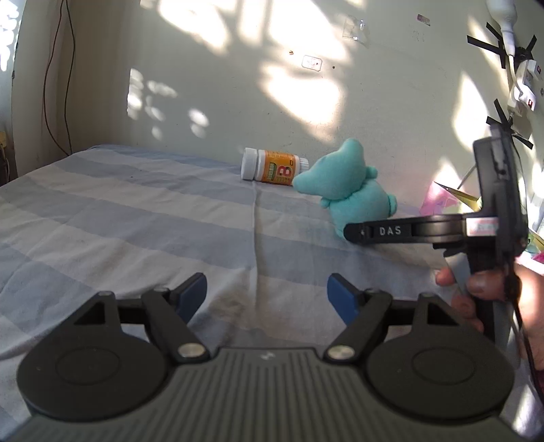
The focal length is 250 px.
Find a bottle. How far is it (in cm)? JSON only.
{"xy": [265, 166], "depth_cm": 39.2}
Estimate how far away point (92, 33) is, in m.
0.348
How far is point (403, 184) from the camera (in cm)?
47.9
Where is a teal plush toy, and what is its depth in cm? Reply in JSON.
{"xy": [346, 186], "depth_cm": 25.9}
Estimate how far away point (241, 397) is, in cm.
4.2
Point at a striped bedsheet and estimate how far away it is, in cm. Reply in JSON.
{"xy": [123, 220], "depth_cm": 23.8}
